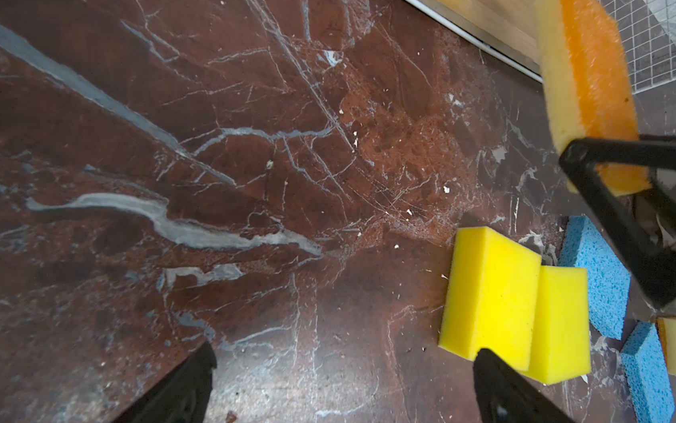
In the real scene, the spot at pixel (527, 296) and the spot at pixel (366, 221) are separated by 143 millimeters, point to point.
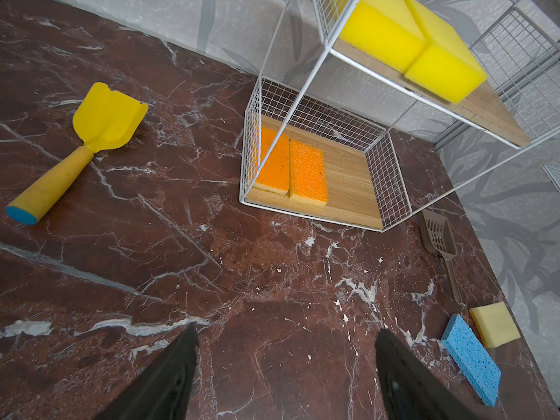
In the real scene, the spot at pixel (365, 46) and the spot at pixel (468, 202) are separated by 782 millimeters, point to point.
